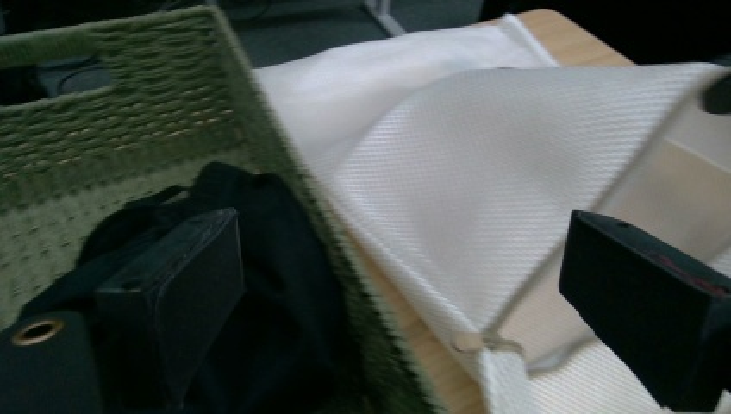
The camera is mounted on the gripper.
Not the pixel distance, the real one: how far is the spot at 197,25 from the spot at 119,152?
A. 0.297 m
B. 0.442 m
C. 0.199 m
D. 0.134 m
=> D
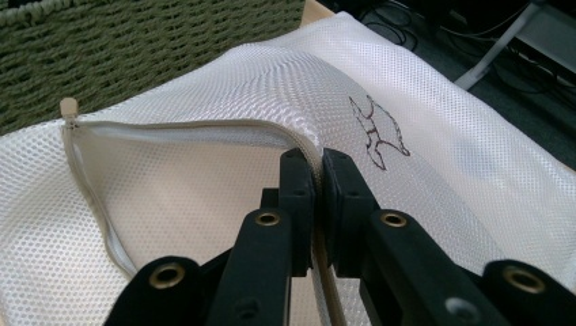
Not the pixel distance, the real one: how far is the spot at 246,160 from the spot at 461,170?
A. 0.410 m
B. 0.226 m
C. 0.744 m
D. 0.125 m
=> B
